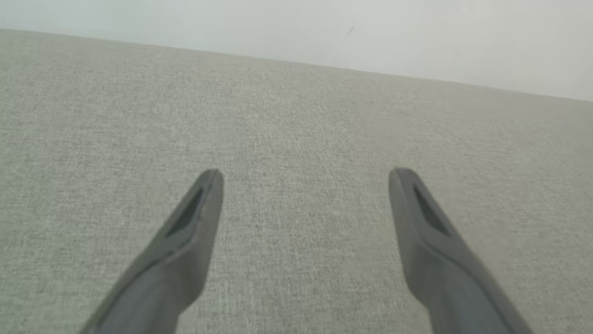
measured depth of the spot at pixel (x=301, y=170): 9.8 in
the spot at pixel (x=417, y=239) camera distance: 3.2 in
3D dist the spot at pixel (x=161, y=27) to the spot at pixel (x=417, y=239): 21.5 in
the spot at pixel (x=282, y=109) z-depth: 12.2 in
